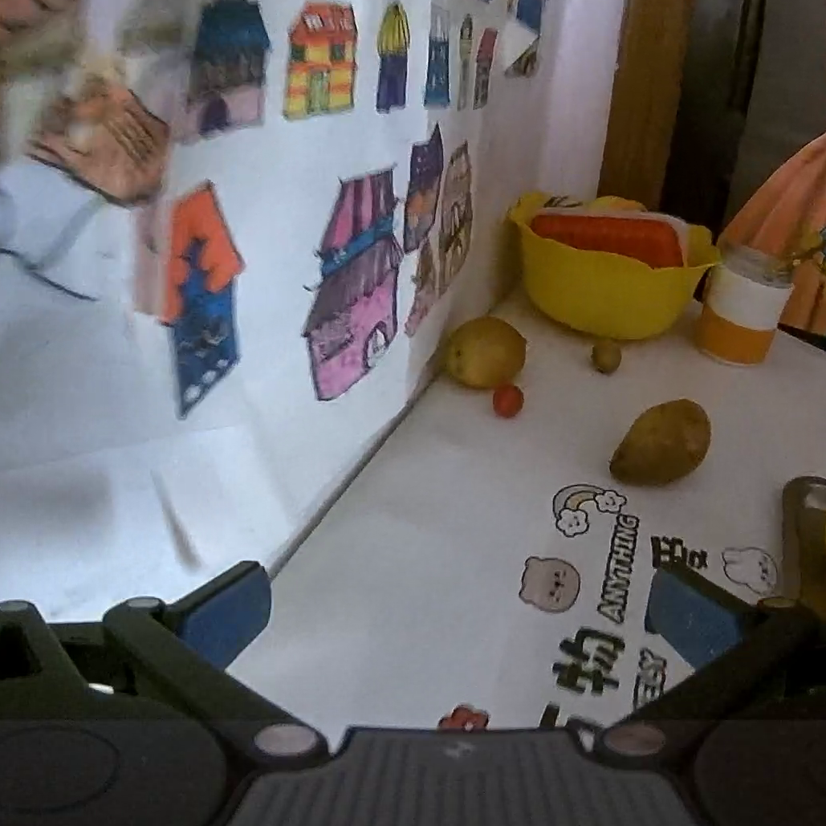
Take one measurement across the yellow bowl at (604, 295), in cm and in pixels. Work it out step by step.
True size ≈ 16.1 cm
Edge pixels: (522, 254), (694, 290)
Size in pixels = √((694 - 522)² + (290 - 254)²) = 176 px
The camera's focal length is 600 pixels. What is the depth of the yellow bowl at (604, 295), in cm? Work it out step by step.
Distance = focal length · true size / size in pixels = 600 · 16.1 / 176 = 54.9 cm
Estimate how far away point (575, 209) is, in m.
0.555
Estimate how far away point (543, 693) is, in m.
0.255
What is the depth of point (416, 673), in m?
0.259
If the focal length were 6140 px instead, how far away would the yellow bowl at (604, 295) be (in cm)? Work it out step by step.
Distance = focal length · true size / size in pixels = 6140 · 16.1 / 176 = 561.7 cm
